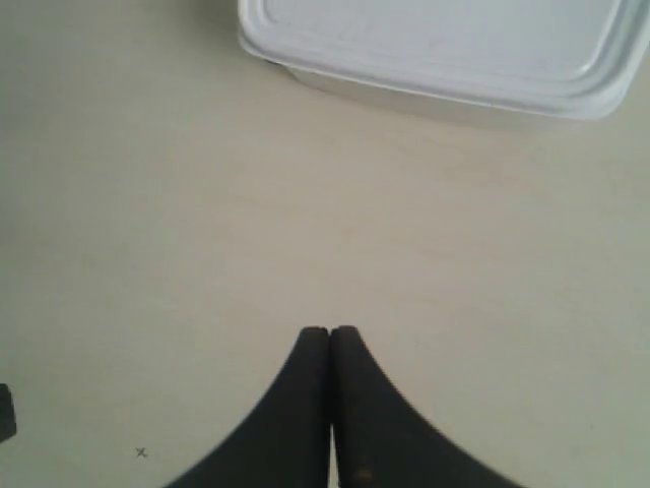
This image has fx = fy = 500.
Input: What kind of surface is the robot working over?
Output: A plain, light beige, mostly empty flat surface.
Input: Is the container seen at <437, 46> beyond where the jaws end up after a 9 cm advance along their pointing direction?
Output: Yes.
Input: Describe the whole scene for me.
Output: A pale rounded-corner container with a rimmed lid is partly in view at the top, toward the right. The dark gripper fingers come in from the bottom center, and a small dark object pokes in at the left edge. Most of the frame is bare surface, with a small x-shaped mark near the lower left.
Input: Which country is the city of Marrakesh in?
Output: Marrakesh is in Morocco.
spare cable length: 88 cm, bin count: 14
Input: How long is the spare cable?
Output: 88 cm
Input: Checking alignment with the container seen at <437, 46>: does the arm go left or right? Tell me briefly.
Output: Looks like right.
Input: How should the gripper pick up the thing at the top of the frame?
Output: Center the view on it first since it's cut off by the frame, then grip opposite sides gently so the lid doesn't pop or dent.
